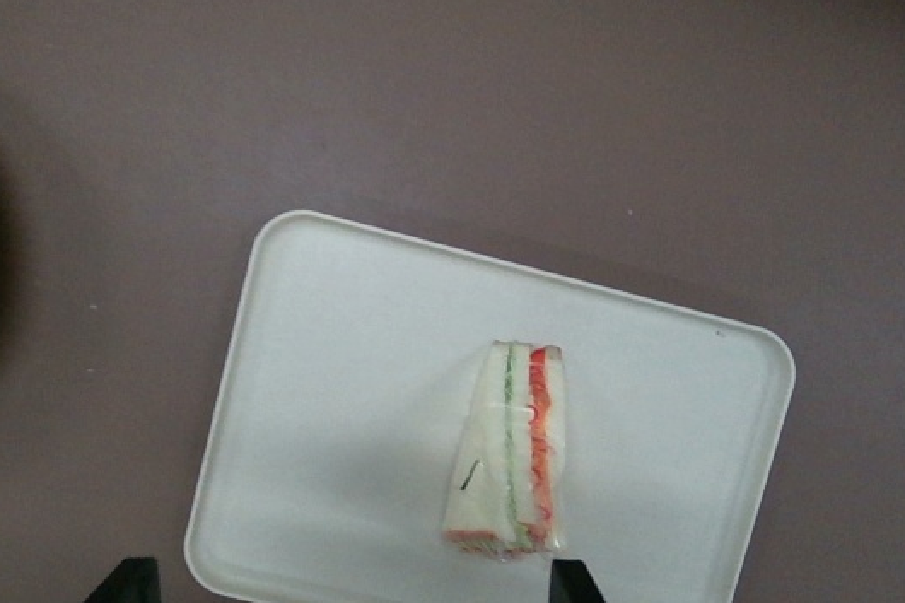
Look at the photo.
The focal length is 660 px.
**In this image, is the sandwich @ <507, 448> narrower than 30 millimetres?
A) Yes
B) No**
B

**please estimate depth for the tray @ <318, 366>
A) 913 millimetres
B) 219 millimetres
C) 447 millimetres**
C

**What's the end-to-end length of the sandwich @ <507, 448>?
A) 137 millimetres
B) 642 millimetres
C) 296 millimetres**
A

**How far off is the sandwich @ <507, 448> from whoever took this picture?
A) 198 millimetres
B) 403 millimetres**
B

